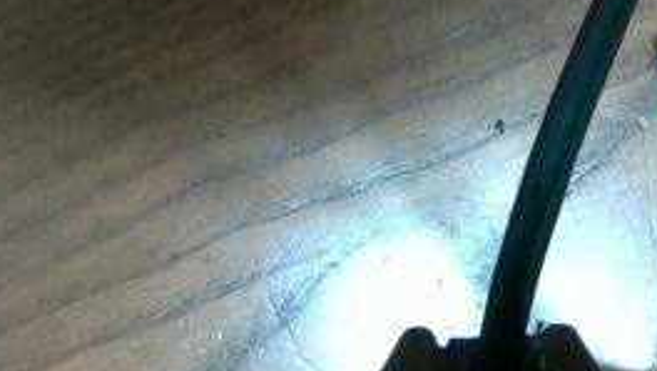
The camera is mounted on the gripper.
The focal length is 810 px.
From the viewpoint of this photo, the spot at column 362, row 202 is 16.9 centimetres away.
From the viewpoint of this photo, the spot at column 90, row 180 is 17.1 centimetres away.
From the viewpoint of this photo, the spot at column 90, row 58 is 16.5 centimetres away.
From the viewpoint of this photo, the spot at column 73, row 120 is 16.8 centimetres away.
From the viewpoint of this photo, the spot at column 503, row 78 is 16.0 centimetres away.
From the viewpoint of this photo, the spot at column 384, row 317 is 17.5 centimetres away.
